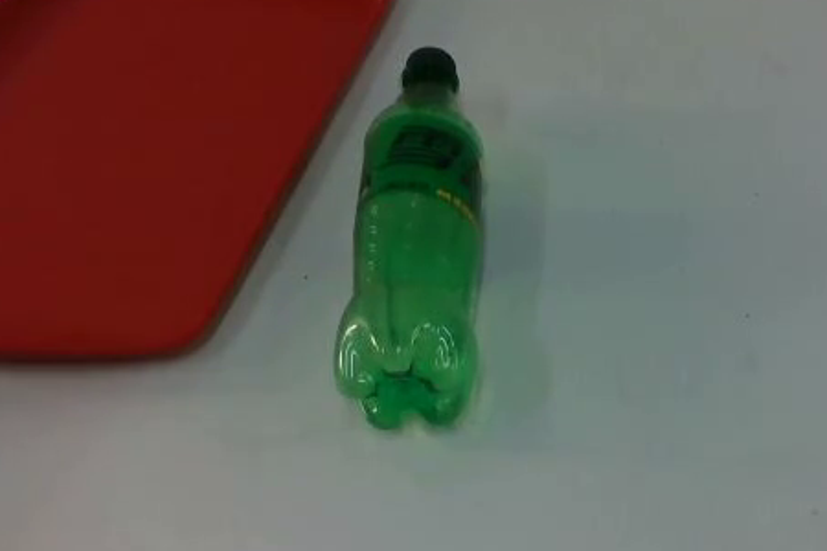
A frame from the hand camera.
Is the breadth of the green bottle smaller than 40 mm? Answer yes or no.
no
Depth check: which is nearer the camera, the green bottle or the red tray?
green bottle
